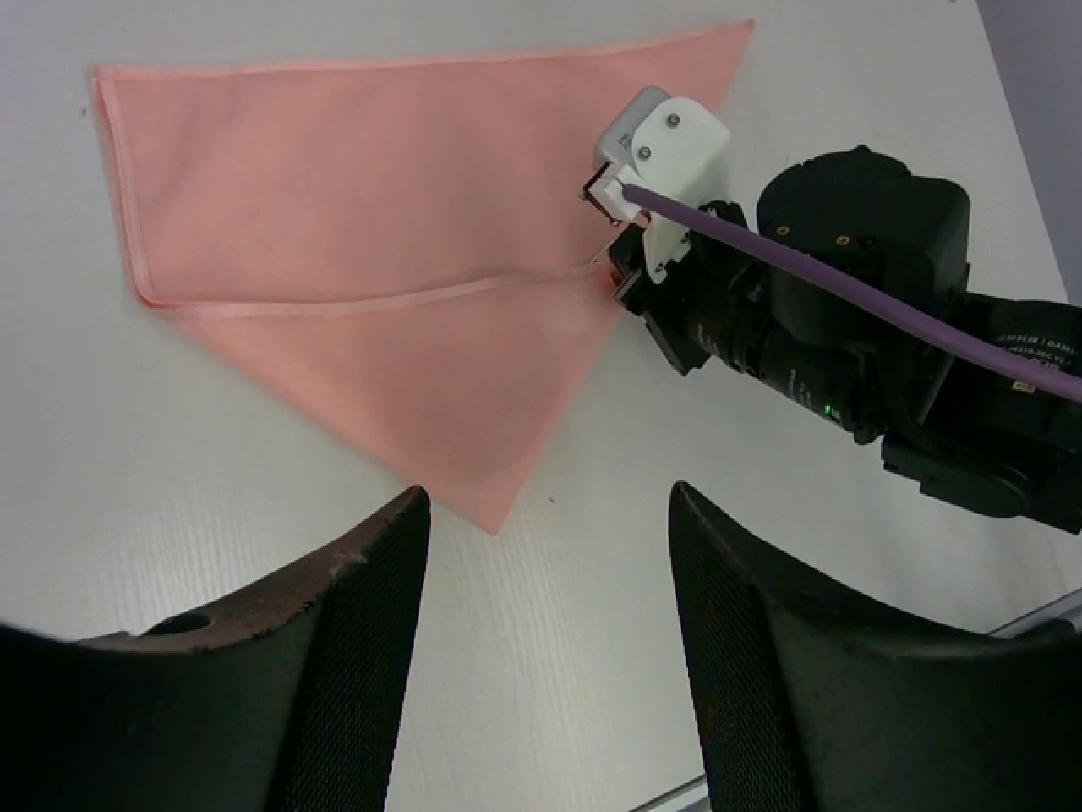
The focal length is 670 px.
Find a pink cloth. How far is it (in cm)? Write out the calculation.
Pixel: (369, 232)
Edge pixels: (422, 60), (453, 509)
Apparent span = √((453 − 422)² + (509 − 60)²) = 450 px
Physical span ≈ 30.1 cm
Distance = focal length × physical span / apparent span = 670 × 30.1 / 450 = 44.8 cm
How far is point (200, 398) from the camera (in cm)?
37.5
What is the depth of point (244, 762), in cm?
6.5
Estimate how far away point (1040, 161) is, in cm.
64.8
